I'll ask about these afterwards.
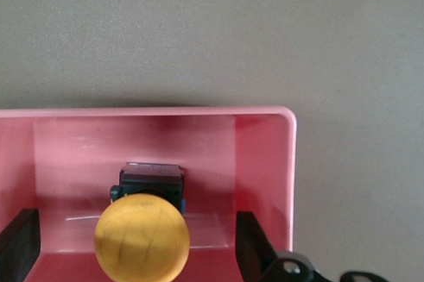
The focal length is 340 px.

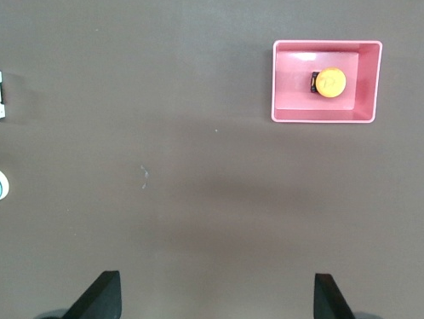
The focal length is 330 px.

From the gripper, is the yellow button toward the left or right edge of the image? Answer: right
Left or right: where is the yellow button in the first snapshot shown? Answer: left
